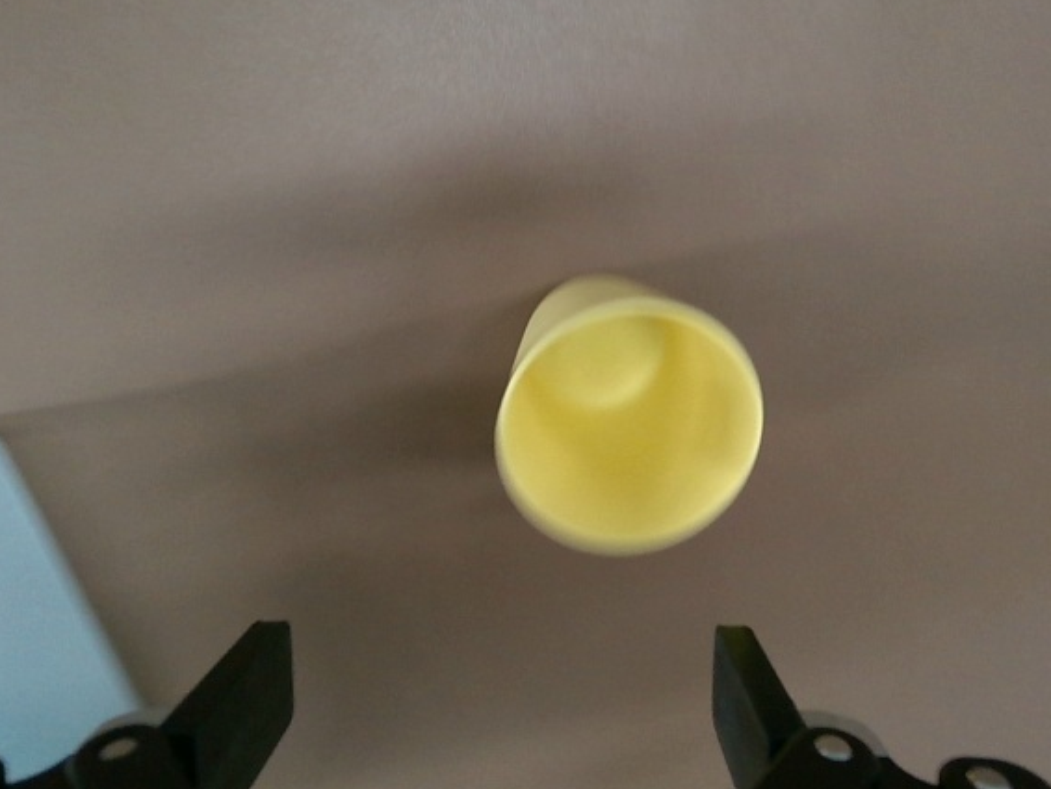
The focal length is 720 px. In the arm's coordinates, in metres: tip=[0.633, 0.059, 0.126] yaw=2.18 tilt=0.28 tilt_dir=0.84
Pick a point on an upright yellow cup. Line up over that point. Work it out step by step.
Upright yellow cup: at (630, 440)
Going straight down, the gripper lands at: (502, 395)
Offset right in the image ≈ 0.049 m
Offset up in the image ≈ -0.009 m
Image right, in the arm's axes = (cos(yaw), sin(yaw)) = (cos(2.18), sin(2.18)) = (-0.572, 0.820)
Image up, in the arm's axes = (-sin(yaw), cos(yaw)) = (-0.820, -0.572)
Move = offset right × image right + offset up × image up = 0.049 × (-0.572, 0.820) + (-0.009) × (-0.820, -0.572) = (-0.021, 0.045) m
Goal = tip + move = (0.633, 0.059) + (-0.021, 0.045) = (0.612, 0.104) m
Distance to move = √((-0.021)² + 0.045²) = 0.050 m
Lined up to begin with (within 0.02 m)? 0.050 ≥ 0.02, so no
